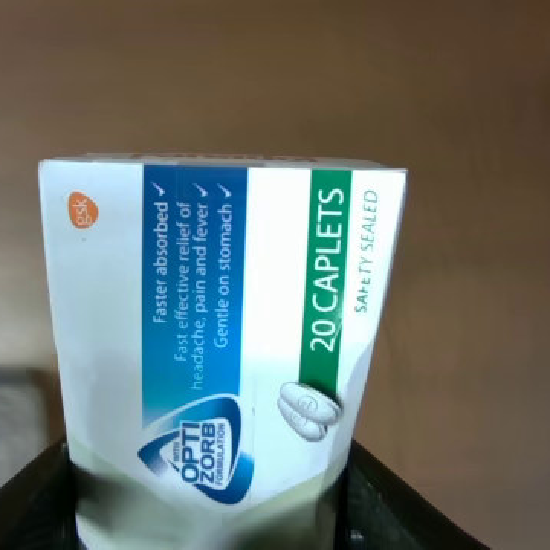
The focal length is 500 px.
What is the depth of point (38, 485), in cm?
6.9
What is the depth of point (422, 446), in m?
0.24
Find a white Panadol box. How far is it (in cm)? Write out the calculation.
Location: (219, 252)
Opposite edges: (58, 352), (370, 352)
Span in pixels = 370 - 58 = 312 px
True span ≈ 4.8 cm
Depth = focal length × true span / span in pixels = 500 × 4.8 / 312 = 7.7 cm
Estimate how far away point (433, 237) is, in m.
0.26
